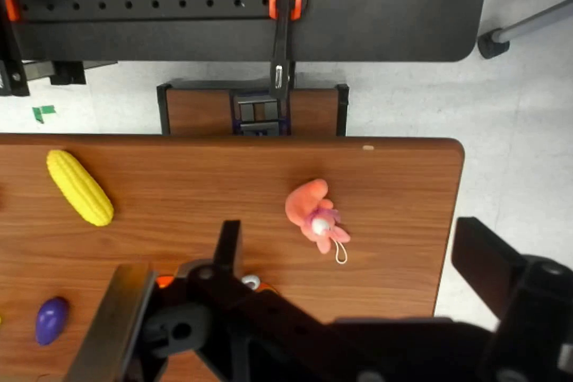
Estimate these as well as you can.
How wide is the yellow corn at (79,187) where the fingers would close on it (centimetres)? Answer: 3.8 centimetres
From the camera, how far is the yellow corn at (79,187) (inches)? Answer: 16.4 inches
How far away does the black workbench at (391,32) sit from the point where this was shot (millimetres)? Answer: 352 millimetres
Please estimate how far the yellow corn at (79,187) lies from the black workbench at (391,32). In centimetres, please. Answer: 35.1 centimetres
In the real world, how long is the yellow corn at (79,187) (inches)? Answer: 3.8 inches
